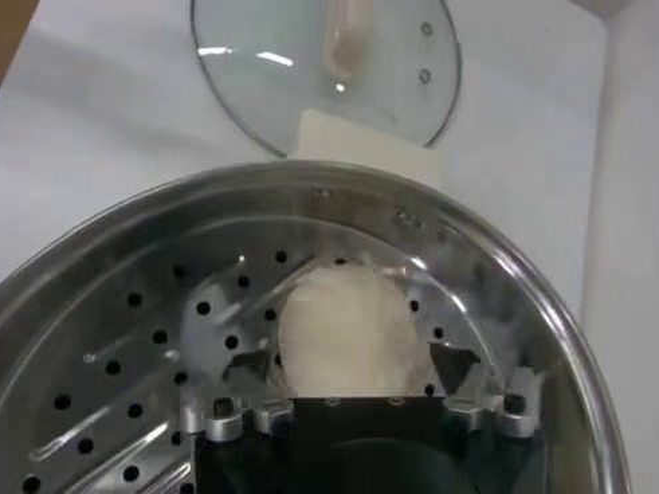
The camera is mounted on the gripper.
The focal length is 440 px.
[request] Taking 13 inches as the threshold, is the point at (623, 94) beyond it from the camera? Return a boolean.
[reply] True
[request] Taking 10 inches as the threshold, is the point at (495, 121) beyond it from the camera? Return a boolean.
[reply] True
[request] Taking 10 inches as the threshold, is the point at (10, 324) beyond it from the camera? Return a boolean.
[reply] False
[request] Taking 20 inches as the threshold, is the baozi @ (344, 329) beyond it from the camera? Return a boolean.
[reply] False
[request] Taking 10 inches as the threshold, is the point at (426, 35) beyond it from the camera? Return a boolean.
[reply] True
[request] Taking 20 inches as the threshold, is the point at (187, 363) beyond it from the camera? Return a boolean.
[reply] False
